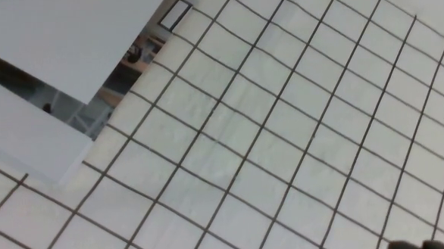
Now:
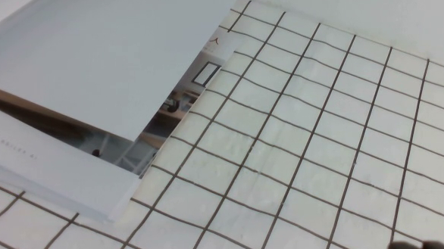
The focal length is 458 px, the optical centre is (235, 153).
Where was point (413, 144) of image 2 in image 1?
[375, 119]
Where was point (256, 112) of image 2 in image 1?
[223, 67]
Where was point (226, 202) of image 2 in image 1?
[179, 172]
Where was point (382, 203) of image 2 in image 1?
[330, 182]
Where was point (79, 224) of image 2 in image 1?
[28, 186]
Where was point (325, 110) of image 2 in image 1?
[295, 72]
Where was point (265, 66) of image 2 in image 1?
[242, 8]
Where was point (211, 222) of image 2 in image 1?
[162, 193]
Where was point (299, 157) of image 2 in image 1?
[260, 125]
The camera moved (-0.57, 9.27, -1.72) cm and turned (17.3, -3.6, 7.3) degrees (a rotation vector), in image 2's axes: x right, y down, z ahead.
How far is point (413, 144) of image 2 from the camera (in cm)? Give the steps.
Same point in image 1: (375, 119)
Lens distortion: small
With the camera's turn undone = (375, 119) rotated by (-17.3, 3.6, -7.3) degrees = (413, 239)
Disparity in y = 239 - 144 = 95 px
Pixels from centre = 239 - 153 = 86 px
Depth = (focal length * move down - pixels from centre * move ahead) / disparity = (458 * 9.27 - 86 * (-1.72)) / 95 = (4245.66 - (-147.92)) / 95 = 4393.58 / 95 = 46.2 cm
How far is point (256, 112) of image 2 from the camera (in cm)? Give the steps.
Same point in image 1: (223, 67)
Lens distortion: small
With the camera's turn undone = (223, 67) rotated by (-17.3, 3.6, -7.3) degrees = (250, 207)
Disparity in y = 207 - 112 = 95 px
Pixels from centre = 207 - 153 = 54 px
Depth = (focal length * move down - pixels from centre * move ahead) / disparity = (458 * 9.27 - 54 * (-1.72)) / 95 = (4245.66 - (-92.88)) / 95 = 4338.54 / 95 = 45.7 cm
